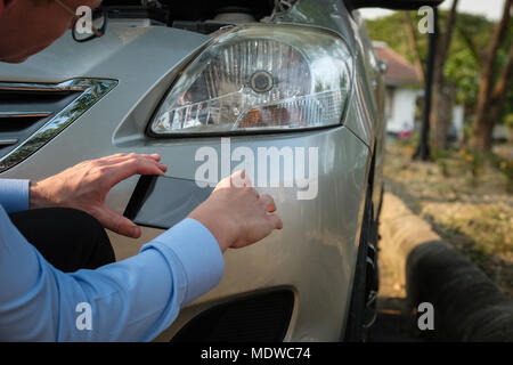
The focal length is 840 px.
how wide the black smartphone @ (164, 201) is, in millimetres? 83mm, roughly.
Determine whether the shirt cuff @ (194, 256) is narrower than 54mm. no
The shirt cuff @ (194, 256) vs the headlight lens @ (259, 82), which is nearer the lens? The shirt cuff is closest.
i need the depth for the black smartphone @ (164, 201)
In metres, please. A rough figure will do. Around 1.35m.
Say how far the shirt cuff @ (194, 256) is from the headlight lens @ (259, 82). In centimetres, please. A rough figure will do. It's about 47cm.
